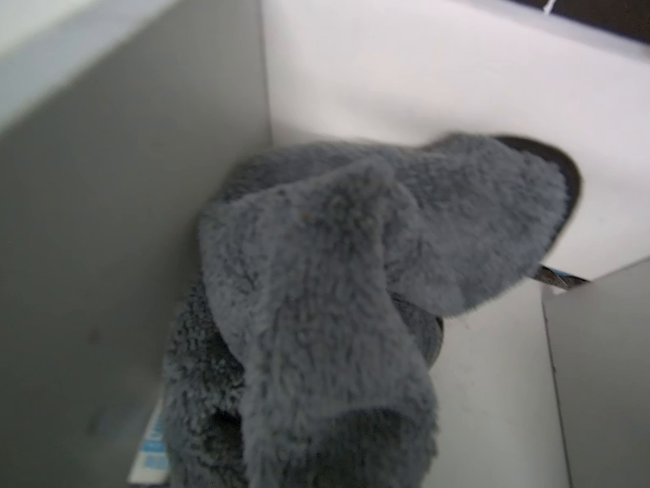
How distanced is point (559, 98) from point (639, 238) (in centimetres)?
7.4

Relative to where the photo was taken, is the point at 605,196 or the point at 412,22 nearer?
the point at 412,22

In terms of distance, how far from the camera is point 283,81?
0.087 meters

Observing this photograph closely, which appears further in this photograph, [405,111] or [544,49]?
[405,111]

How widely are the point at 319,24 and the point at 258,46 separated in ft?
0.059

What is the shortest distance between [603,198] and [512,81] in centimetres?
5.6

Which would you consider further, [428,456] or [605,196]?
[605,196]

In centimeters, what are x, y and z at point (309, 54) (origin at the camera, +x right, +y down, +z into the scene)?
(-0.4, -5.0, 7.9)

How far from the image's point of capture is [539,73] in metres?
0.066

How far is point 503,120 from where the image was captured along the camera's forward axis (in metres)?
0.078

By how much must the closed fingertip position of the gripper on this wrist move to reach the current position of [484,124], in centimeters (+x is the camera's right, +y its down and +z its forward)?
(3.7, -8.7, -1.2)

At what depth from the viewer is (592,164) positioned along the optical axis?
80 millimetres

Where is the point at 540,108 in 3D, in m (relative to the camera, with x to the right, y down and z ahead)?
(0.060, -0.035, 0.072)

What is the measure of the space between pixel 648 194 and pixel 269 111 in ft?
0.413

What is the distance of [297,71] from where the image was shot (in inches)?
3.29

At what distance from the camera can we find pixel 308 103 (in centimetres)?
9.0

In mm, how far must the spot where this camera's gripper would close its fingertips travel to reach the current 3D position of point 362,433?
41

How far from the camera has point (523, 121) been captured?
7.6 centimetres

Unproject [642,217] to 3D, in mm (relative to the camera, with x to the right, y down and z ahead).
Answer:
(111, -9, 88)

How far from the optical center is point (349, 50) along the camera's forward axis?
7.6cm

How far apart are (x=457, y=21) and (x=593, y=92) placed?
3.9 centimetres

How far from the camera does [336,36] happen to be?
74mm

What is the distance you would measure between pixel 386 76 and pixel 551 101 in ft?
0.146

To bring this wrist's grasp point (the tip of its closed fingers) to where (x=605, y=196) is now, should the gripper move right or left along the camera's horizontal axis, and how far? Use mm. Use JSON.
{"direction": "right", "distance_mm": 84}
